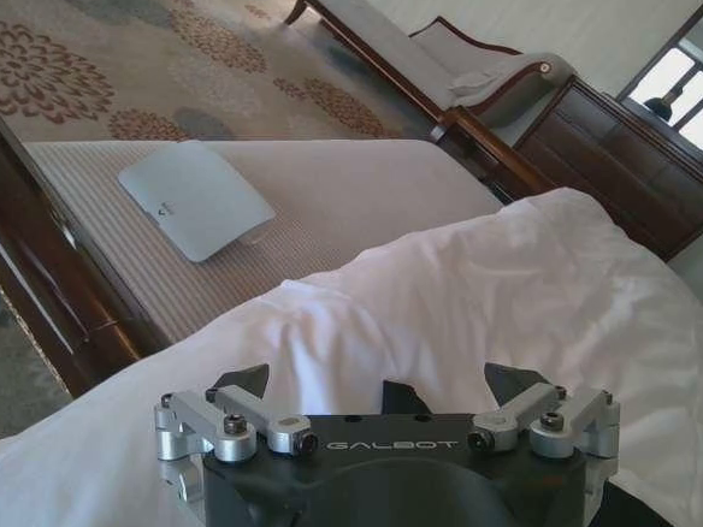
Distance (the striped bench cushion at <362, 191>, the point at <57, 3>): 1.681 m.
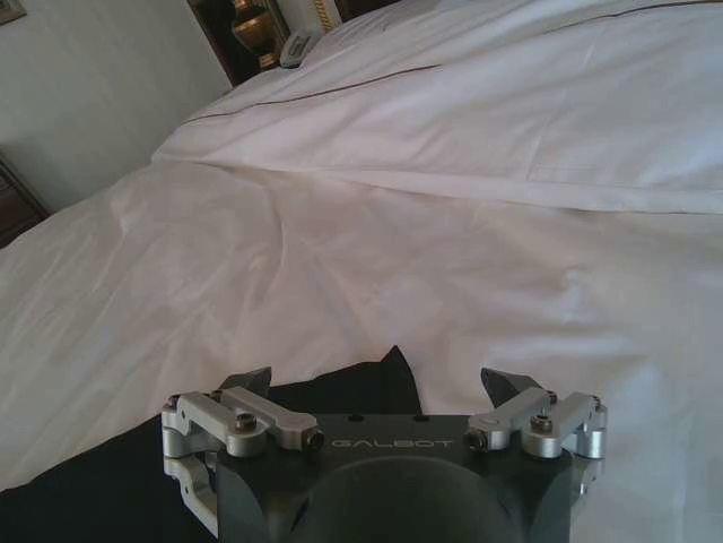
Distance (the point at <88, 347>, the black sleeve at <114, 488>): 0.242 m.
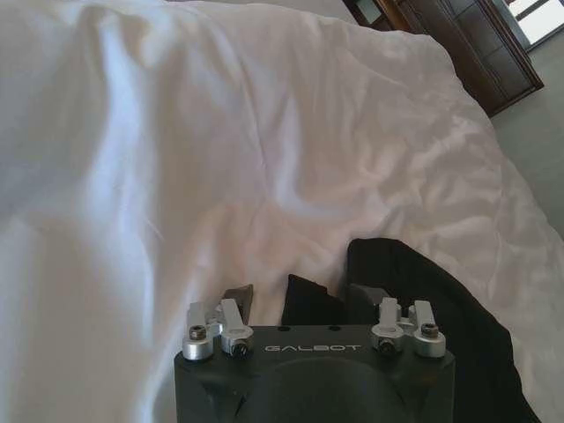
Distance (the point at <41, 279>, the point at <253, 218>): 0.142 m.
